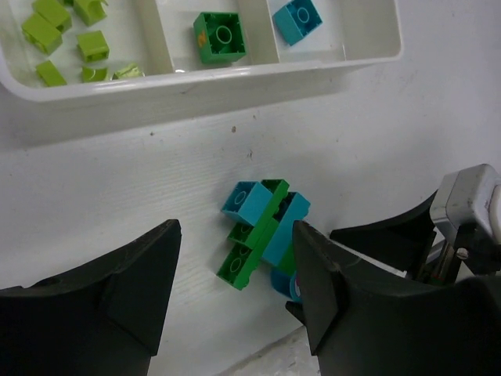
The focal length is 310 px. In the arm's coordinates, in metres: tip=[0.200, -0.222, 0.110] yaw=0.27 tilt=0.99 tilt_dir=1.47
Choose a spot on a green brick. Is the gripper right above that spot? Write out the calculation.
Green brick: at (246, 235)
Where the gripper would land: (179, 214)
Error right in the picture ≈ 0.049 m
Error up in the picture ≈ -0.018 m
Picture right, in the arm's axes = (cos(yaw), sin(yaw)) = (cos(0.27), sin(0.27)) = (0.964, 0.267)
Picture up, in the arm's axes = (-sin(yaw), cos(yaw)) = (-0.267, 0.964)
Move = error right · picture right + error up · picture up = 0.049 · (0.964, 0.267) + (-0.018) · (-0.267, 0.964) = (0.052, -0.004) m
Goal = tip + move = (0.200, -0.222) + (0.052, -0.004) = (0.252, -0.226) m
Length of the move = √(0.052² + (-0.004)²) = 0.052 m
Lined up (within 0.02 m)? 0.052 ≥ 0.02, so no
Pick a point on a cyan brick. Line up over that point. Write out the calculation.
Cyan brick: at (294, 207)
Where the gripper would land: (179, 214)
Error right in the picture ≈ 0.093 m
Error up in the picture ≈ 0.004 m
Picture right, in the arm's axes = (cos(yaw), sin(yaw)) = (cos(0.27), sin(0.27)) = (0.964, 0.267)
Picture up, in the arm's axes = (-sin(yaw), cos(yaw)) = (-0.267, 0.964)
Move = error right · picture right + error up · picture up = 0.093 · (0.964, 0.267) + 0.004 · (-0.267, 0.964) = (0.089, 0.029) m
Goal = tip + move = (0.200, -0.222) + (0.089, 0.029) = (0.289, -0.193) m
Length of the move = √(0.089² + 0.029²) = 0.094 m
Lined up to begin with (within 0.02 m)? 0.094 ≥ 0.02, so no
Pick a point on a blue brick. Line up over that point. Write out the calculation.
Blue brick: at (247, 201)
Where the gripper would land: (179, 214)
Error right in the picture ≈ 0.046 m
Error up in the picture ≈ 0.010 m
Picture right, in the arm's axes = (cos(yaw), sin(yaw)) = (cos(0.27), sin(0.27)) = (0.964, 0.267)
Picture up, in the arm's axes = (-sin(yaw), cos(yaw)) = (-0.267, 0.964)
Move = error right · picture right + error up · picture up = 0.046 · (0.964, 0.267) + 0.010 · (-0.267, 0.964) = (0.042, 0.022) m
Goal = tip + move = (0.200, -0.222) + (0.042, 0.022) = (0.242, -0.200) m
Length of the move = √(0.042² + 0.022²) = 0.047 m
Lined up to begin with (within 0.02 m)? 0.047 ≥ 0.02, so no
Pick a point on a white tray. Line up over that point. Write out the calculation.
White tray: at (149, 33)
Where the gripper would land: (179, 214)
Error right in the picture ≈ -0.026 m
Error up in the picture ≈ 0.131 m
Picture right, in the arm's axes = (cos(yaw), sin(yaw)) = (cos(0.27), sin(0.27)) = (0.964, 0.267)
Picture up, in the arm's axes = (-sin(yaw), cos(yaw)) = (-0.267, 0.964)
Move = error right · picture right + error up · picture up = -0.026 · (0.964, 0.267) + 0.131 · (-0.267, 0.964) = (-0.060, 0.119) m
Goal = tip + move = (0.200, -0.222) + (-0.060, 0.119) = (0.140, -0.103) m
Length of the move = √((-0.060)² + 0.119²) = 0.133 m
Lined up to begin with (within 0.02 m)? 0.133 ≥ 0.02, so no
